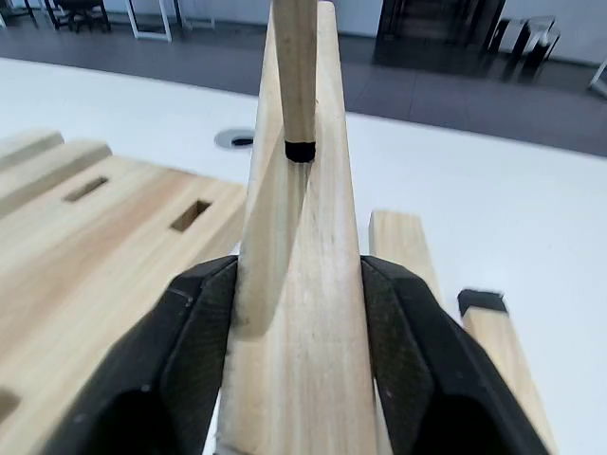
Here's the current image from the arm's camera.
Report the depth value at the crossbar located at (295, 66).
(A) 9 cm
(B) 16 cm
(A)
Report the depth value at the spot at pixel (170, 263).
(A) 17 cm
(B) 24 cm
(A)
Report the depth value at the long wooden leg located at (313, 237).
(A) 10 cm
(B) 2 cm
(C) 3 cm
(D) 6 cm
(A)
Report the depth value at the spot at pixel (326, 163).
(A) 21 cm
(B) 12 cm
(B)
